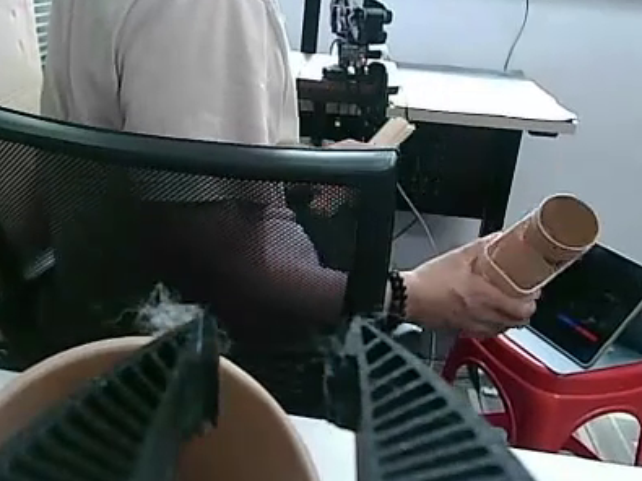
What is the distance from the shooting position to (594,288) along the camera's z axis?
4.746ft

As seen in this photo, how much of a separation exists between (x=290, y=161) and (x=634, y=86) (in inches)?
78.79

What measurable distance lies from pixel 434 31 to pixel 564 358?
129.1 centimetres

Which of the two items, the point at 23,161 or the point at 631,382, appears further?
the point at 631,382

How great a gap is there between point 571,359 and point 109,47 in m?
1.03

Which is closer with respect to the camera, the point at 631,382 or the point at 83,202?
the point at 83,202

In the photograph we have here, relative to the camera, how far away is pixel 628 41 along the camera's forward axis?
7.429 ft

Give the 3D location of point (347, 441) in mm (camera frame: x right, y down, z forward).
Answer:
(17, 135, 502)

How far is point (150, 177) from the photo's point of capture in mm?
646

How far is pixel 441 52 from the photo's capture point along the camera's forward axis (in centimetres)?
235.3

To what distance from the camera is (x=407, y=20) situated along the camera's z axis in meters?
2.33

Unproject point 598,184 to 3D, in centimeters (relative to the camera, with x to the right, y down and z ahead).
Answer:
(88.2, -18.1, 243.9)

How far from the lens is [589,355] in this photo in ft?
4.56

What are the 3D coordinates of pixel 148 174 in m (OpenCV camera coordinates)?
(-0.154, -0.059, 0.644)

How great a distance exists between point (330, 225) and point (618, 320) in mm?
903

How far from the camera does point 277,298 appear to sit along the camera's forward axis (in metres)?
0.69

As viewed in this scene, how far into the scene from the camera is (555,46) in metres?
2.29

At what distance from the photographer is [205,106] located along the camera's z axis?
2.207ft

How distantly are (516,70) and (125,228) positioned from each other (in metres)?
1.91

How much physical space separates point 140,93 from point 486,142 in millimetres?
1396
